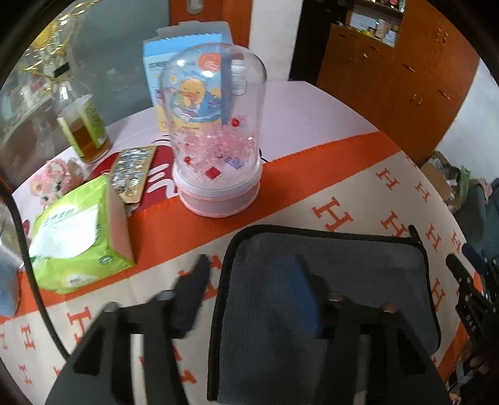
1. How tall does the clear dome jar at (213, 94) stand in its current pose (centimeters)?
16.8
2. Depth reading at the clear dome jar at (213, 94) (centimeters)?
11.8
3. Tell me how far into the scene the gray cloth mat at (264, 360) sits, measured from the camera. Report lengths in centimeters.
13.0
